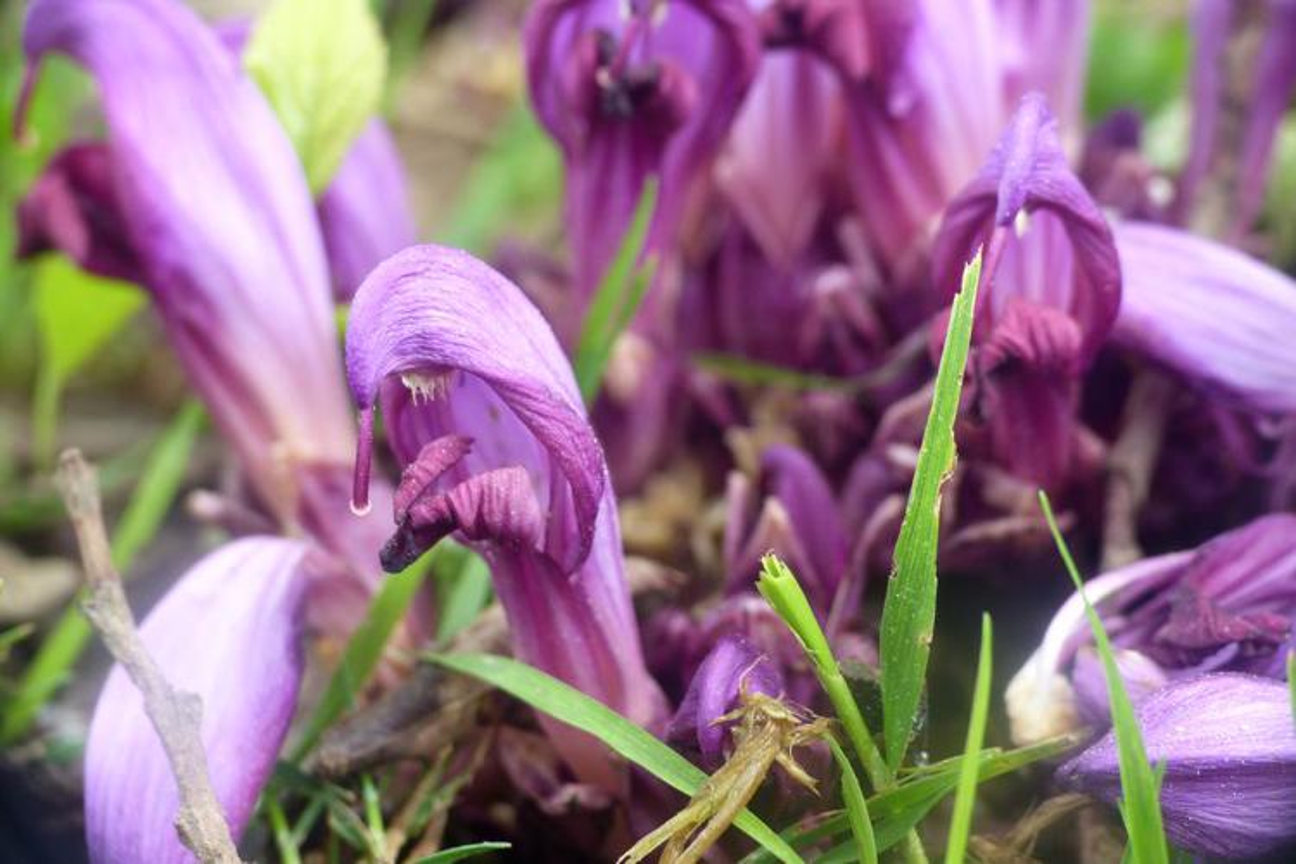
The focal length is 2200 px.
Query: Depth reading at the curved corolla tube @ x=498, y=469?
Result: 15.7 cm
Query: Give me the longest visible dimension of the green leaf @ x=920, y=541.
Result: 3.6 cm
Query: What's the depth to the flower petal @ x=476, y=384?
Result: 16.1 cm
